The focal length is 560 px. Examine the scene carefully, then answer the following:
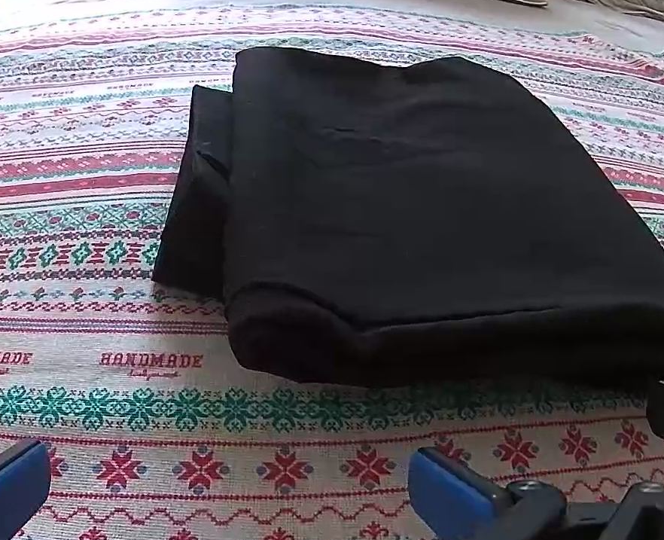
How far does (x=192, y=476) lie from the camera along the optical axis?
0.162 m

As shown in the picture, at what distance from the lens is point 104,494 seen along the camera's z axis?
0.153m

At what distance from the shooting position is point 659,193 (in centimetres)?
32.2

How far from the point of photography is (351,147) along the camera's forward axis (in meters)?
0.277

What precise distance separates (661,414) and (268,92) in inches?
9.89

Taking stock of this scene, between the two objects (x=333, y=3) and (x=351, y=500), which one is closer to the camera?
(x=351, y=500)

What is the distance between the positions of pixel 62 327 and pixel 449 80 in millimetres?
311

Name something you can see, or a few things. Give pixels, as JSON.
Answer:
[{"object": "black pants", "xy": [435, 227]}]

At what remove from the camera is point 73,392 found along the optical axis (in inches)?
7.09

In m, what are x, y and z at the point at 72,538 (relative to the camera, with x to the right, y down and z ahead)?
(-0.076, 0.080, 0.140)

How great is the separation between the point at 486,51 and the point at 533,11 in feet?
1.044

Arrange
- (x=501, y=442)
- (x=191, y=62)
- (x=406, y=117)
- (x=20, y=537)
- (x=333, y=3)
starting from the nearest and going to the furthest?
(x=20, y=537) < (x=501, y=442) < (x=406, y=117) < (x=191, y=62) < (x=333, y=3)

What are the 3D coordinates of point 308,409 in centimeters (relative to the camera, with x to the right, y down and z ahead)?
(-0.7, 4.7, 18.5)

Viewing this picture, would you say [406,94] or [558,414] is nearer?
[558,414]

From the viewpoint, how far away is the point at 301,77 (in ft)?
1.126

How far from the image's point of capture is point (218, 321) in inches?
8.38

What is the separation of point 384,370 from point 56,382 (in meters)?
0.116

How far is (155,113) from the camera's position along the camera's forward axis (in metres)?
0.357
